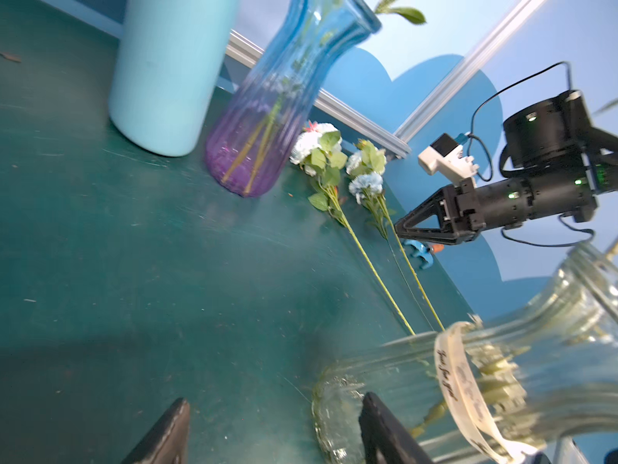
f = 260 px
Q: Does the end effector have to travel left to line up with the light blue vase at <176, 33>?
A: yes
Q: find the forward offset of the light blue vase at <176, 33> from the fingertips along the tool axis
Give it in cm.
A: 20.6 cm
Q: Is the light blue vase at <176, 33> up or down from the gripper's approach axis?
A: up
